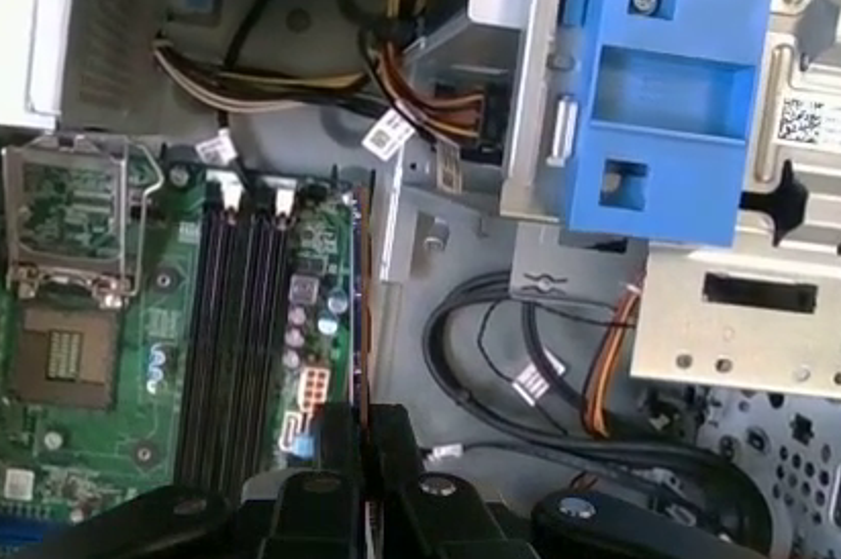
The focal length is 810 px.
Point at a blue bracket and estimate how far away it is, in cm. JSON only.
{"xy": [664, 49], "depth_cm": 17.9}
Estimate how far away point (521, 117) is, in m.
0.184
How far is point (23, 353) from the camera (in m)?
0.332
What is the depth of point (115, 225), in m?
0.318
